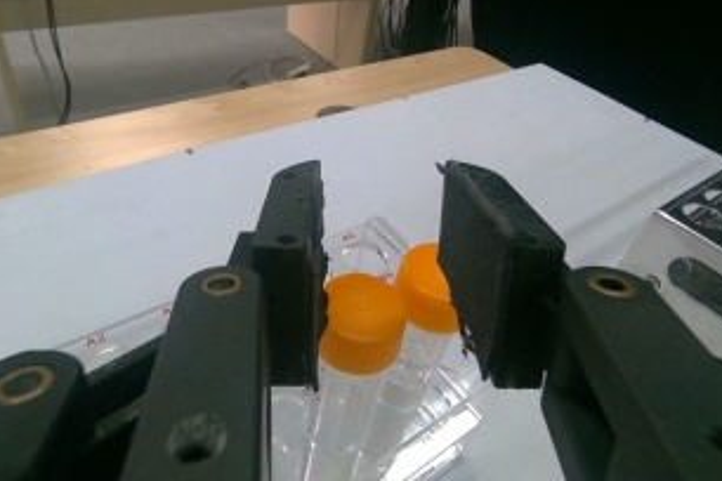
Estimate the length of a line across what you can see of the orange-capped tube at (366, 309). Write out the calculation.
True span ≈ 1.9 cm
Edges: (360, 374), (370, 273)
Span in pixels = √((370 − 360)² + (374 − 273)²) = 101 px
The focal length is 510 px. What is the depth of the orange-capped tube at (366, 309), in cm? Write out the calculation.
Distance from the camera = focal length × true span / span in pixels = 510 × 1.9 / 101 = 9.6 cm
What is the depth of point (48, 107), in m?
1.597
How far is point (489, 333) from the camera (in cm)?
8.1
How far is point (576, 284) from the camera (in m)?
0.070
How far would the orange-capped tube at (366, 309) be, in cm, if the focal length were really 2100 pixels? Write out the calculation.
Distance from the camera = focal length × true span / span in pixels = 2100 × 1.9 / 101 = 39.5 cm
